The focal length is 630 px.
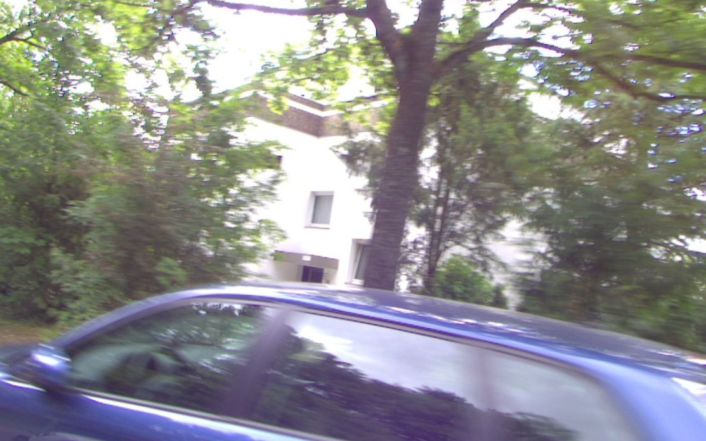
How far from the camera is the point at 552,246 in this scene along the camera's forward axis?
434 centimetres

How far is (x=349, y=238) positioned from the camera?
1930cm

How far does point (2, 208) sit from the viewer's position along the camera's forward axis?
10.6 meters

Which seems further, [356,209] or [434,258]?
[356,209]

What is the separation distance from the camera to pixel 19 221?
9125mm

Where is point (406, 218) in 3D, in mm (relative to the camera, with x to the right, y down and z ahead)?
(504, -12, 5951)

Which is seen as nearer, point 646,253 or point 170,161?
point 646,253

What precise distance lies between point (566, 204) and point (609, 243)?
475 mm

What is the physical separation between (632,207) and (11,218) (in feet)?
30.1

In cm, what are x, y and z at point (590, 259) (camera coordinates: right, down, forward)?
(152, 25, 403)

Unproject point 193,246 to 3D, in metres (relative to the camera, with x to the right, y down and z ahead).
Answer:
(-1.49, 0.23, 5.86)

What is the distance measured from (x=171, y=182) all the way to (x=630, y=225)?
3547 mm

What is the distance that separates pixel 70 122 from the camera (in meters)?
9.19

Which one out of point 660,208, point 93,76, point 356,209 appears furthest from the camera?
point 356,209

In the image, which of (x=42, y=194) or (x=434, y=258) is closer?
(x=42, y=194)

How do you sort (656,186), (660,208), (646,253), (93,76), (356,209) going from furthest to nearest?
(356,209)
(93,76)
(660,208)
(656,186)
(646,253)

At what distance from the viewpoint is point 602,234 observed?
3987 mm

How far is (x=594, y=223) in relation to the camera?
3.88 m

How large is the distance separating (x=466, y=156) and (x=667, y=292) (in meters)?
6.62

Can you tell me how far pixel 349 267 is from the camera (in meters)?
19.2

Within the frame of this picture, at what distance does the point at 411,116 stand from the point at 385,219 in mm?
1027

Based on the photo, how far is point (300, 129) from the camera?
2112 centimetres

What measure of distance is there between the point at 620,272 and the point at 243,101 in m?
5.66
